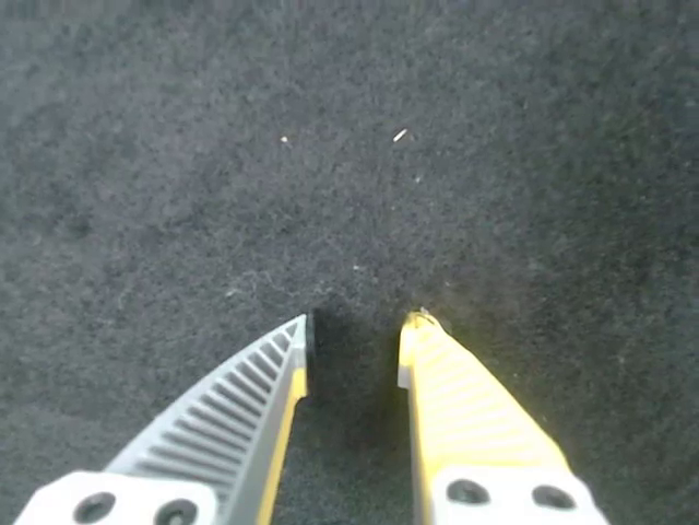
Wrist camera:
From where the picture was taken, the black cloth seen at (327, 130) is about 10.8 centimetres away.
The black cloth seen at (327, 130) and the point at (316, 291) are 3.7 centimetres apart.
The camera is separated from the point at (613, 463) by 12.7 centimetres.
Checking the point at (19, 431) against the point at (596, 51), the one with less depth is the point at (596, 51).
